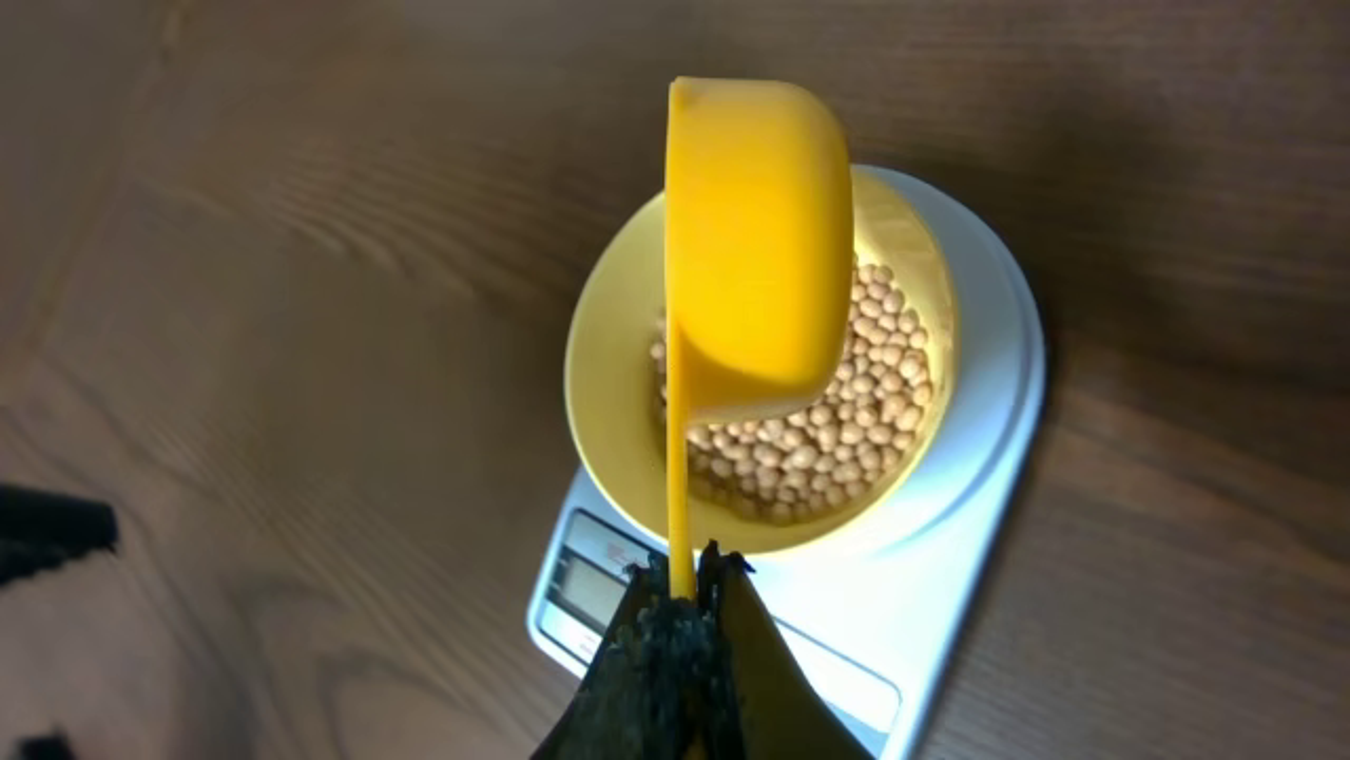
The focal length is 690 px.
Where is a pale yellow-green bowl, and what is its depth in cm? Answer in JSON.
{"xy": [612, 376], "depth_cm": 23.1}
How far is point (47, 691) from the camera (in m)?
0.49
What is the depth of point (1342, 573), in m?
0.18
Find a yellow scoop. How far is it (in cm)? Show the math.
Position in the image: (756, 155)
Edge pixels: (667, 337), (842, 337)
Span in the image = 842 − 667 = 175 px
Physical span ≈ 2.8 cm
Distance = focal length × physical span ÷ span in the image = 690 × 2.8 ÷ 175 = 11.0 cm
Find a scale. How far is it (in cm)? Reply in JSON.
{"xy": [870, 602], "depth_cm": 21.7}
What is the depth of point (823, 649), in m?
0.22
